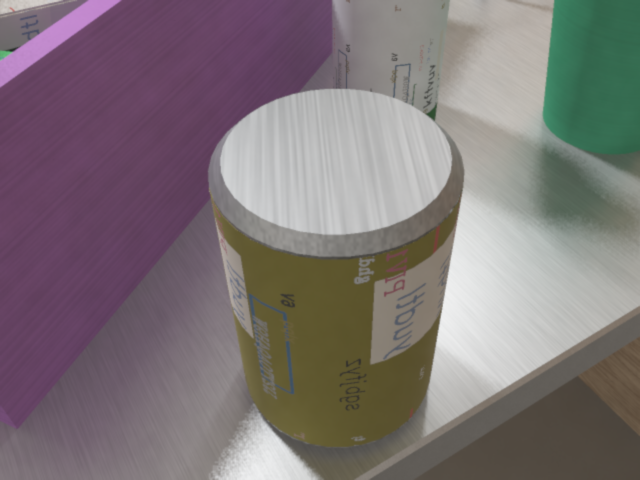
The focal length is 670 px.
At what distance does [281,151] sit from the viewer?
0.192 meters

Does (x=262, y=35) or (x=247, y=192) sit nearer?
(x=247, y=192)

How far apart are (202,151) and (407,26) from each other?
11.5cm

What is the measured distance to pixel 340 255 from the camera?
0.168m

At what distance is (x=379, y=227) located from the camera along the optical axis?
6.67 inches

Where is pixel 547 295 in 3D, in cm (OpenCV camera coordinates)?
(10.0, 2.4, 29.3)

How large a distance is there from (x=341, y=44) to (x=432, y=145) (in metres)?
0.167

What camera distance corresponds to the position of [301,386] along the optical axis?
0.706ft

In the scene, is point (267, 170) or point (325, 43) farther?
point (325, 43)

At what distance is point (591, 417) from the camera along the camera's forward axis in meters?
1.033

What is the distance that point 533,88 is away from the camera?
406 mm

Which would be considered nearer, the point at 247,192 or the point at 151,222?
the point at 247,192

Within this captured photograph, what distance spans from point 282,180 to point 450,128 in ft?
0.720

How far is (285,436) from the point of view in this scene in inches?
9.81

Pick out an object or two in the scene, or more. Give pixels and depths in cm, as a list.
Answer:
- can (337, 258): 16.9 cm

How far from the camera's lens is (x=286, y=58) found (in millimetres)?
379

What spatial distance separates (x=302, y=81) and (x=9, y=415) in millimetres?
252

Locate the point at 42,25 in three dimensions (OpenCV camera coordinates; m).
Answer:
(-0.134, -0.104, 0.322)
